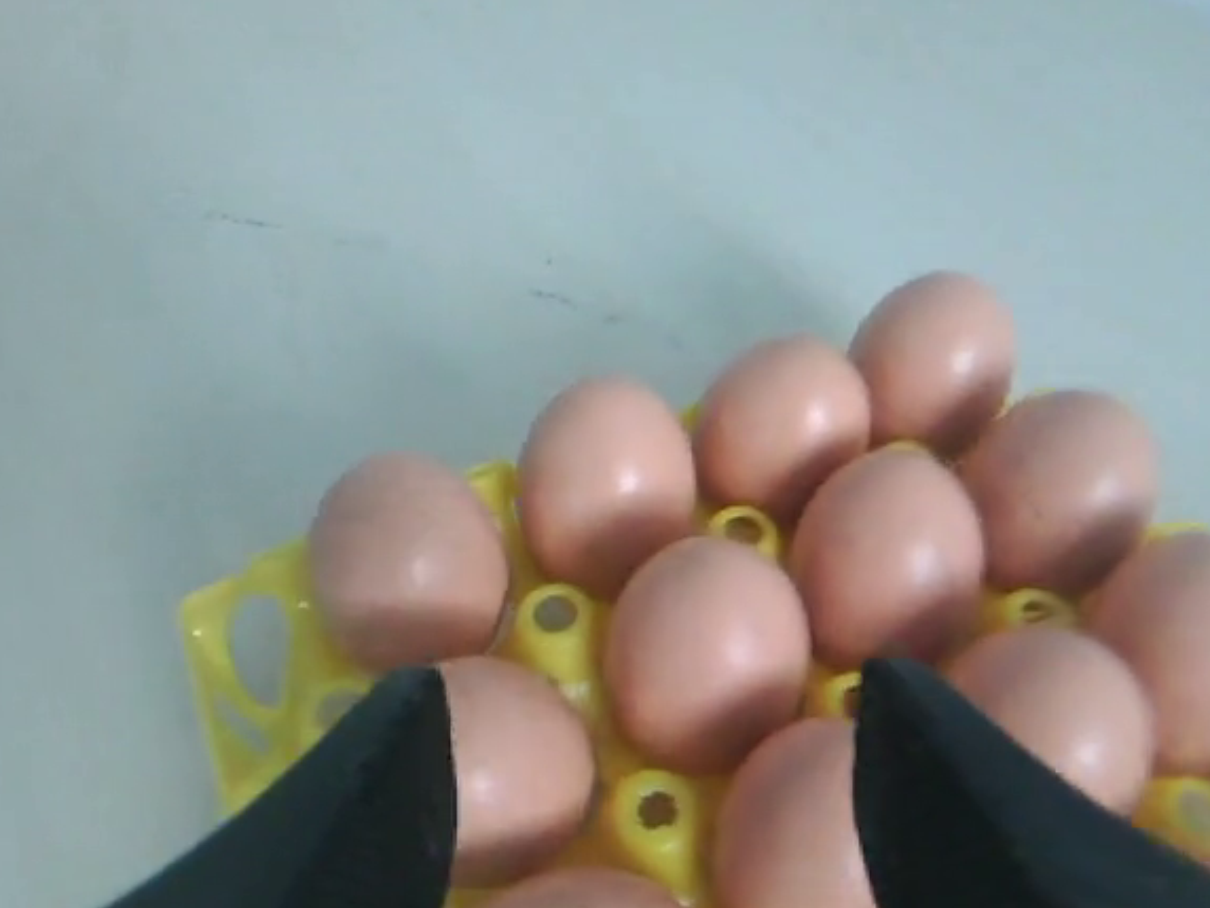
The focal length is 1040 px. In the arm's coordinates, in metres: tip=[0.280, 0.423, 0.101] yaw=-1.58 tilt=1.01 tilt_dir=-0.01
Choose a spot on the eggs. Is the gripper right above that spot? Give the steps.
Eggs: at (705, 648)
Where the gripper would land: (635, 899)
Gap right in the image ~ 0.014 m
Gap up in the image ~ 0.045 m
Image right, in the arm's axes = (cos(yaw), sin(yaw)) = (cos(-1.58), sin(-1.58)) = (-0.009, -1.000)
Image up, in the arm's axes = (-sin(yaw), cos(yaw)) = (1.000, -0.009)
Move = gap right * image right + gap up * image up = 0.014 * (-0.009, -1.000) + 0.045 * (1.000, -0.009) = (0.045, -0.014) m
New position = tip + move = (0.280, 0.423) + (0.045, -0.014) = (0.325, 0.409) m
Distance to move = sqrt(0.045**2 + (-0.014)**2) = 0.047 m
Lined up (within 0.02 m)? 0.047 >= 0.02, so no
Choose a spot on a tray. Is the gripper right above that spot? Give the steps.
Tray: at (242, 648)
Where the gripper would land: (635, 899)
Gap right in the image ~ -0.097 m
Gap up in the image ~ 0.071 m
Image right, in the arm's axes = (cos(yaw), sin(yaw)) = (cos(-1.58), sin(-1.58)) = (-0.009, -1.000)
Image up, in the arm's axes = (-sin(yaw), cos(yaw)) = (1.000, -0.009)
Move = gap right * image right + gap up * image up = -0.097 * (-0.009, -1.000) + 0.071 * (1.000, -0.009) = (0.072, 0.096) m
New position = tip + move = (0.280, 0.423) + (0.072, 0.096) = (0.352, 0.519) m
Distance to move = sqrt(0.072**2 + 0.096**2) = 0.120 m
Lined up (within 0.02 m)? 0.120 >= 0.02, so no
